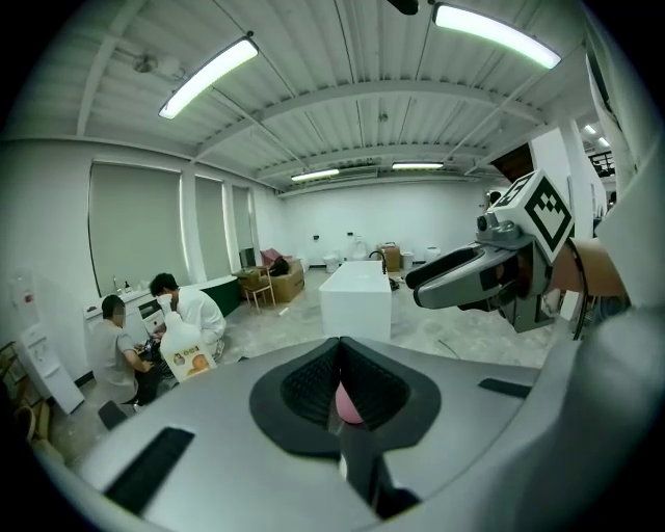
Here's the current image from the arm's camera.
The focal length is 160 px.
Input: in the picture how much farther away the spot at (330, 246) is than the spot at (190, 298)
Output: around 376 centimeters
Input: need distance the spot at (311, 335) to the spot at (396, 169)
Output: around 447 centimeters
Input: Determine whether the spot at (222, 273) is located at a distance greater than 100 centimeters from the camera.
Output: yes
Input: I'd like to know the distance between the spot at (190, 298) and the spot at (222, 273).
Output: around 202 centimeters
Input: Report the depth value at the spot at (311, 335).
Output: around 173 centimeters
